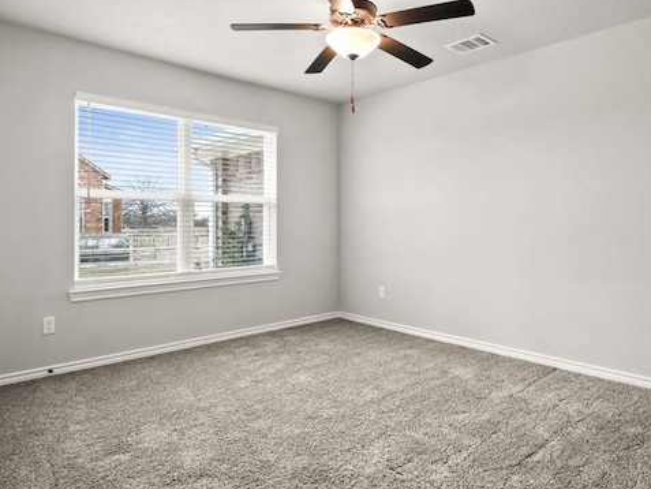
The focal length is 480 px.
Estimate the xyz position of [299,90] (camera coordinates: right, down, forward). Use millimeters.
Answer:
(-259, -1549, 4855)

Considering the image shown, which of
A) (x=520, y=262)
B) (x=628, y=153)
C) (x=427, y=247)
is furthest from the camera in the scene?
(x=427, y=247)

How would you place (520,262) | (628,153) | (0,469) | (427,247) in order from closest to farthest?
(0,469)
(628,153)
(520,262)
(427,247)

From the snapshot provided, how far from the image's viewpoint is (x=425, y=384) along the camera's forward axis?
129 inches

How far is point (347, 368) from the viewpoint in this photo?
3662 millimetres

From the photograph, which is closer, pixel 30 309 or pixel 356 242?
pixel 30 309

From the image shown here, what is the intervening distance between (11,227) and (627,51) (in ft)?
14.3

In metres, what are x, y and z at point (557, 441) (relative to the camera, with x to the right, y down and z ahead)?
(1.16, 0.99, 2.42)

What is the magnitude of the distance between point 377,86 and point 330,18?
7.21 ft

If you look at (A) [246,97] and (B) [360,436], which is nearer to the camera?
(B) [360,436]

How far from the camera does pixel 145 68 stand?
3.94 m

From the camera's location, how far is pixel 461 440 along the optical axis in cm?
245

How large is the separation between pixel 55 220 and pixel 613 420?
3.83 m

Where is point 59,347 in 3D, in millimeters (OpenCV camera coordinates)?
(-1927, 745, 3593)

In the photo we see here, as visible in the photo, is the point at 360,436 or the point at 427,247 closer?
the point at 360,436

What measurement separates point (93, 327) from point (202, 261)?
1.06 m

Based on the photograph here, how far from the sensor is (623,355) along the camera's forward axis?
10.9 ft

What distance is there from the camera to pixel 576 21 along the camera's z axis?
3149 mm

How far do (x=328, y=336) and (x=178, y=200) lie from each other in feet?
6.06

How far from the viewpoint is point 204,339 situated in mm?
4368

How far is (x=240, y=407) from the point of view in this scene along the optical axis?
9.59 feet

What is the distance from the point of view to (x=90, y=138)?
147 inches

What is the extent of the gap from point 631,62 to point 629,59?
2 centimetres
